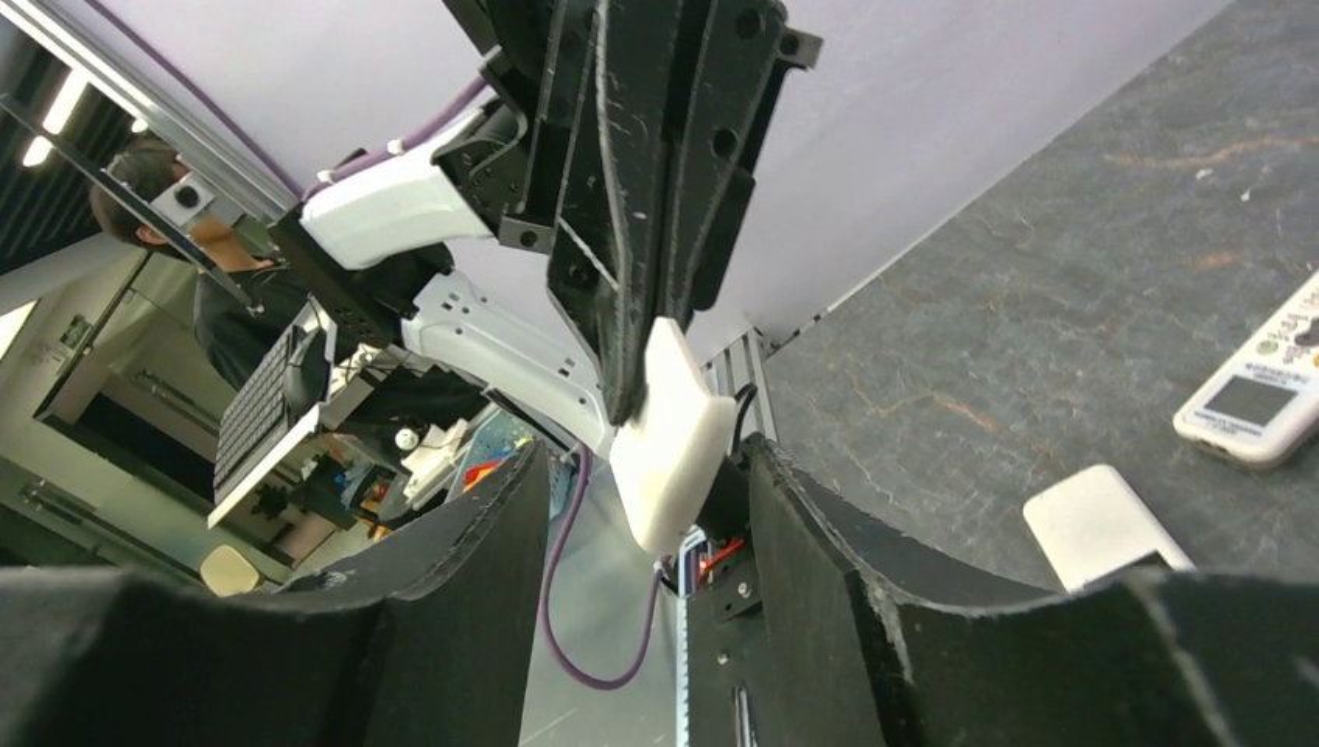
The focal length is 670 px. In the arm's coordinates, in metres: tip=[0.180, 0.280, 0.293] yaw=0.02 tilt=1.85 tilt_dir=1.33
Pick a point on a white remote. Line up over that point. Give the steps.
White remote: pixel (1248, 419)
Spot straight below the gripper: (655, 456)
Offset right in the picture ≈ 0.151 m
Offset up in the picture ≈ 0.149 m
Picture right, in the arm's axes = (cos(yaw), sin(yaw)) = (cos(0.02), sin(0.02)) = (1.000, 0.020)
Picture up, in the arm's axes = (-sin(yaw), cos(yaw)) = (-0.020, 1.000)
Move = offset right × picture right + offset up × picture up = 0.151 × (1.000, 0.020) + 0.149 × (-0.020, 1.000) = (0.148, 0.152) m
New position = tip + move = (0.180, 0.280) + (0.148, 0.152) = (0.328, 0.432) m
Distance to move = √(0.148² + 0.152²) = 0.212 m
Lined up before moving (within 0.02 m)? 0.212 ≥ 0.02, so no
